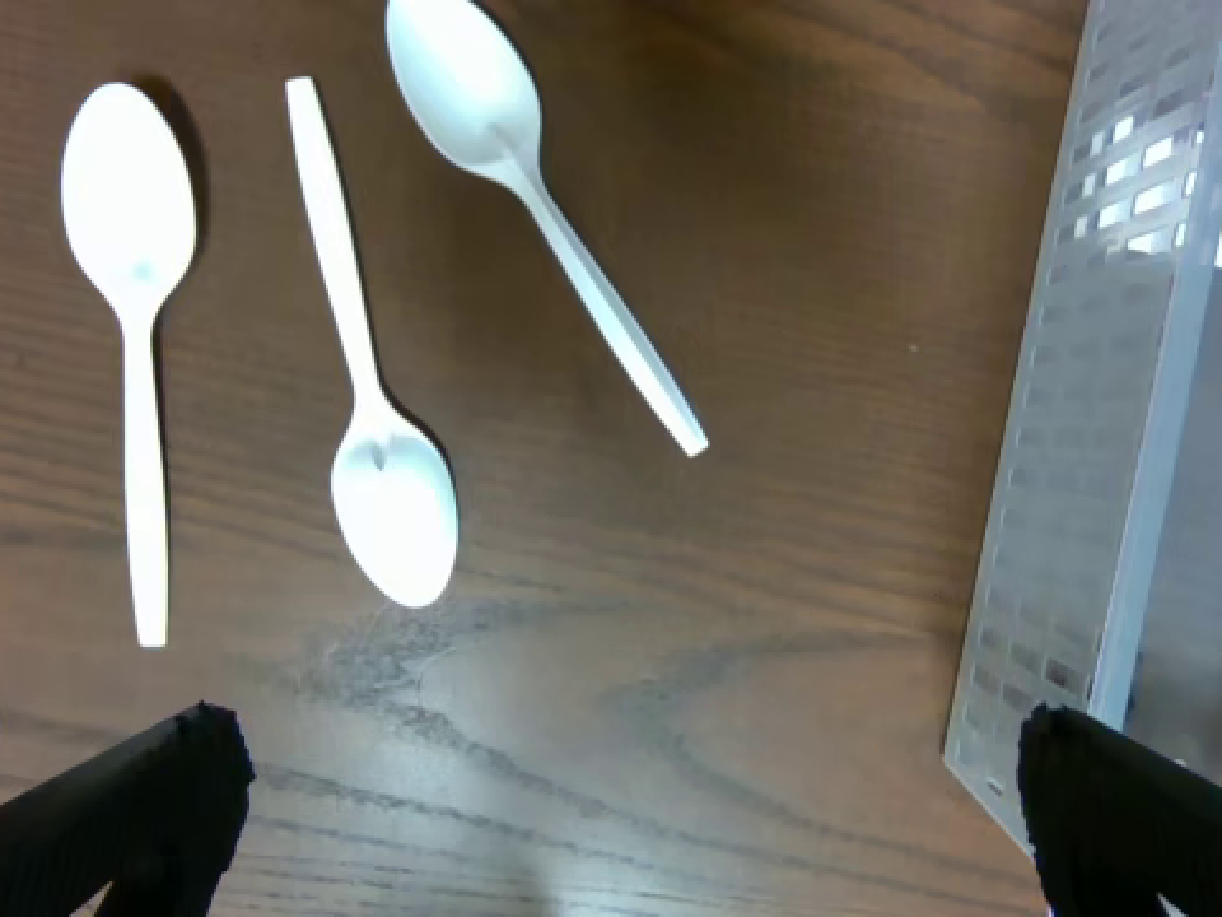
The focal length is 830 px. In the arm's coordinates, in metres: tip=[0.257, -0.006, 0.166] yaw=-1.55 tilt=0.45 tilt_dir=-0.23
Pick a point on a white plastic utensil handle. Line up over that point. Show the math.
White plastic utensil handle: pixel (146, 467)
Spot straight below the gripper: (556, 551)
Offset right in the picture ≈ -0.127 m
Offset up in the picture ≈ 0.027 m
Picture right, in the arm's axes = (cos(yaw), sin(yaw)) = (cos(-1.55), sin(-1.55)) = (0.021, -1.000)
Picture up, in the arm's axes = (-sin(yaw), cos(yaw)) = (1.000, 0.021)
Move = offset right × picture right + offset up × picture up = -0.127 × (0.021, -1.000) + 0.027 × (1.000, 0.021) = (0.024, 0.128) m
Target = tip + move = (0.257, -0.006) + (0.024, 0.128) = (0.281, 0.122) m
Distance to move = √(0.024² + 0.128²) = 0.130 m
Lined up to begin with (within 0.02 m)? 0.130 ≥ 0.02, so no
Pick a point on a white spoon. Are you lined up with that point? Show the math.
White spoon: pixel (456, 64)
Spot straight below the gripper: (556, 551)
Offset right in the picture ≈ -0.034 m
Offset up in the picture ≈ 0.153 m
Picture right, in the arm's axes = (cos(yaw), sin(yaw)) = (cos(-1.55), sin(-1.55)) = (0.021, -1.000)
Picture up, in the arm's axes = (-sin(yaw), cos(yaw)) = (1.000, 0.021)
Move = offset right × picture right + offset up × picture up = -0.034 × (0.021, -1.000) + 0.153 × (1.000, 0.021) = (0.152, 0.037) m
Target = tip + move = (0.257, -0.006) + (0.152, 0.037) = (0.409, 0.031) m
Distance to move = √(0.152² + 0.037²) = 0.156 m
Lined up (within 0.02 m)? 0.156 ≥ 0.02, so no
